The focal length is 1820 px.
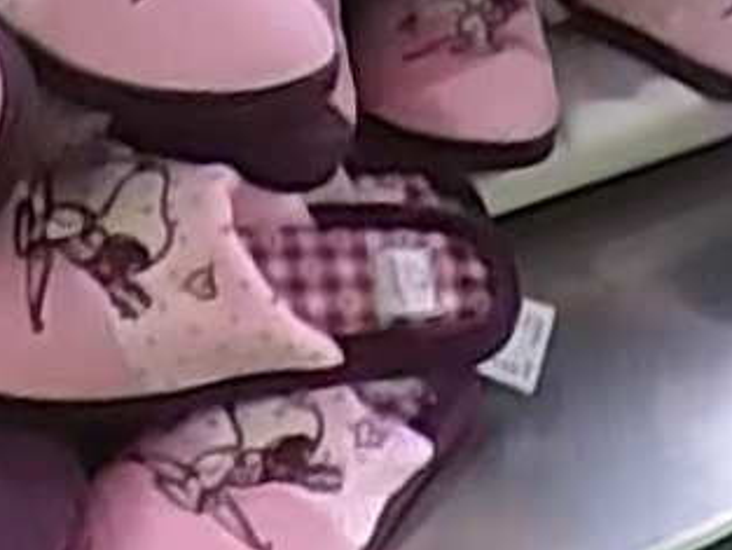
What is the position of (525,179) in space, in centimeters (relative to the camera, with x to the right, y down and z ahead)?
(7.6, -4.6, 86.9)

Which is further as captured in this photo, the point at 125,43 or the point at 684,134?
the point at 684,134

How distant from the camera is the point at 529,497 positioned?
0.814 m

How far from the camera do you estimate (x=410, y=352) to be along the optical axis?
71.4cm

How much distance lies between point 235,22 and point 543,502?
0.927 ft

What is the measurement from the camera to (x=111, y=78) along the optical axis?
2.243 feet

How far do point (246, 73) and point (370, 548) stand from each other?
197 millimetres

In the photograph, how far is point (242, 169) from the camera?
2.303 ft

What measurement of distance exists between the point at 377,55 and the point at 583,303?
16.9 cm

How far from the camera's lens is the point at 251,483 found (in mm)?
693

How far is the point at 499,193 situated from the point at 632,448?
0.138m

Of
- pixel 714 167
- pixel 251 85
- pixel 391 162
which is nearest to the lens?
pixel 251 85

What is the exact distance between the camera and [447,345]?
711 millimetres

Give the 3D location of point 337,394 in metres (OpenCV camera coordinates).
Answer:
(-0.011, 0.047, 0.710)

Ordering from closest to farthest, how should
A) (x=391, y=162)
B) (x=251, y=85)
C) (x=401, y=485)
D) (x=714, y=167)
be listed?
(x=251, y=85) < (x=401, y=485) < (x=391, y=162) < (x=714, y=167)

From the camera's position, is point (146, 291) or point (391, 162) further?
point (391, 162)

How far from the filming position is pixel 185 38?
64.7cm

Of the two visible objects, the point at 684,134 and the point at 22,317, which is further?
the point at 684,134

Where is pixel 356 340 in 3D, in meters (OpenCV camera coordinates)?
(-0.004, 0.025, 0.705)

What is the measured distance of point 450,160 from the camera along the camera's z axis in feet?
2.781

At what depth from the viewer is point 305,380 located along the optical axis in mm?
704

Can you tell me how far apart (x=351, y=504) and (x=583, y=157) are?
0.262 meters

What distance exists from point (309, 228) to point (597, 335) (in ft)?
0.773
